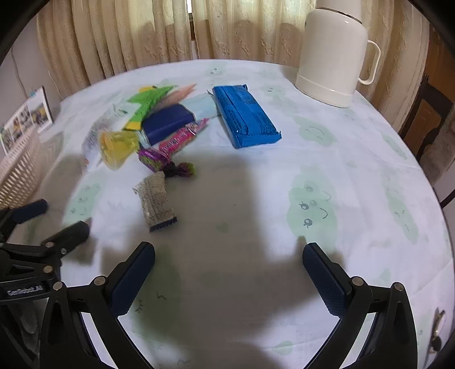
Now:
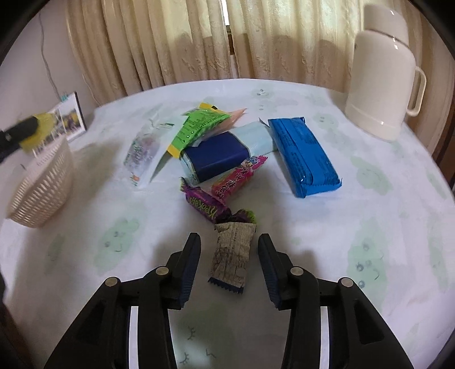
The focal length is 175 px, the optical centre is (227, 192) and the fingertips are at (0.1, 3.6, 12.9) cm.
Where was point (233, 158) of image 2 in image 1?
[179, 122]
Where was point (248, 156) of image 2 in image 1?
[193, 120]
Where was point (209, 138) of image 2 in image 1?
[160, 110]
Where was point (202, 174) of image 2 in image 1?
[152, 138]
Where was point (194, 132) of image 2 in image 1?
[146, 105]
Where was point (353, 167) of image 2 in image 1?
[295, 125]
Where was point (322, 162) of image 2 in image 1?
[259, 117]
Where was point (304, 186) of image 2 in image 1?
[240, 136]
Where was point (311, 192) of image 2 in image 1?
[249, 143]
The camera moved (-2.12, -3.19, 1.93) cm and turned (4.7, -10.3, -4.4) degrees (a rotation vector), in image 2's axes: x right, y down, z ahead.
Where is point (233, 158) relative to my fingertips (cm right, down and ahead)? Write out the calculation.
In image 1: (179, 122)
Lens distortion: too large to triangulate
Depth ≈ 17.8 cm
Right of the camera = (x − centre x) × depth ÷ focal length = (233 − 227) × 17.8 ÷ 175 = 0.6 cm
Down from the camera = (y − centre y) × depth ÷ focal length = (158 − 192) × 17.8 ÷ 175 = -3.5 cm
From the fingertips = (right, down, depth) − fingertips = (0.6, -3.5, 17.8) − (0.1, 3.6, 12.9) = (0.5, -7.1, 4.9) cm
Would closing now pinch that exact spot? no
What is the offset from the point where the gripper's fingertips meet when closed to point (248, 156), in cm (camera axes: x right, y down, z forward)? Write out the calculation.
In image 1: (193, 120)
Lens distortion: too large to triangulate
Depth ≈ 18.2 cm
Right of the camera = (x − centre x) × depth ÷ focal length = (248 − 227) × 18.2 ÷ 175 = 2.2 cm
Down from the camera = (y − centre y) × depth ÷ focal length = (156 − 192) × 18.2 ÷ 175 = -3.7 cm
From the fingertips = (right, down, depth) − fingertips = (2.2, -3.7, 18.2) − (0.1, 3.6, 12.9) = (2.1, -7.3, 5.3) cm
Would closing now pinch that exact spot? no
